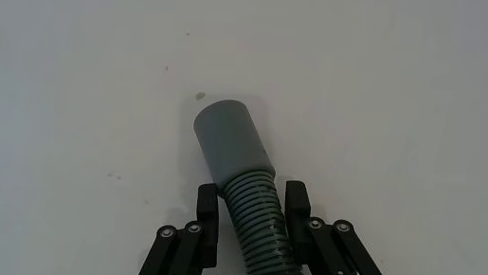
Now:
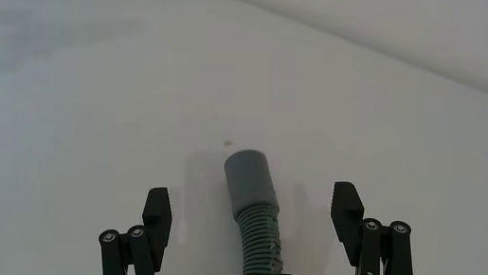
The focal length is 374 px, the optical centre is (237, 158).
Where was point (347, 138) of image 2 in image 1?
[355, 40]
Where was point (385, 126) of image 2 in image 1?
[402, 15]
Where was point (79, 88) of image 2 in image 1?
out of view
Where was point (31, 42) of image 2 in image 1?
out of view
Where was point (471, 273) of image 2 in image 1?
out of view
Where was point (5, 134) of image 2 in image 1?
out of view
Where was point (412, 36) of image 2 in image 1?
out of view
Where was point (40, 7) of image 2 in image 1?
out of view
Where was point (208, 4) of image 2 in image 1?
out of view
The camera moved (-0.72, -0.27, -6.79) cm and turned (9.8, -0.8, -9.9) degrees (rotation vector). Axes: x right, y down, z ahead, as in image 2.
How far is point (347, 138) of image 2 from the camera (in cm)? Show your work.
Same point in image 1: (355, 40)
Lens distortion: small
Corrected for the turn = (355, 40) rotated by (-9.8, 0.8, 9.9) degrees = (369, 128)
Shift in x = 369 - 347 = 22 px
Pixels from centre = 369 - 237 = 132 px
Depth = (focal length * move right - pixels from centre * move ahead) / shift = (374 * (-0.72) - 132 * (-6.79)) / 22 = (-269.28 - (-896.28)) / 22 = 627 / 22 = 28.5 cm
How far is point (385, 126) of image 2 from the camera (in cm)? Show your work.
Same point in image 1: (402, 15)
Lens distortion: small
Corrected for the turn = (402, 15) rotated by (-9.8, 0.8, 9.9) degrees = (417, 113)
Shift in x = 417 - 385 = 32 px
Pixels from centre = 417 - 237 = 180 px
Depth = (focal length * move right - pixels from centre * move ahead) / shift = (374 * (-0.72) - 180 * (-6.79)) / 32 = (-269.28 - (-1222.2)) / 32 = 952.92 / 32 = 29.8 cm
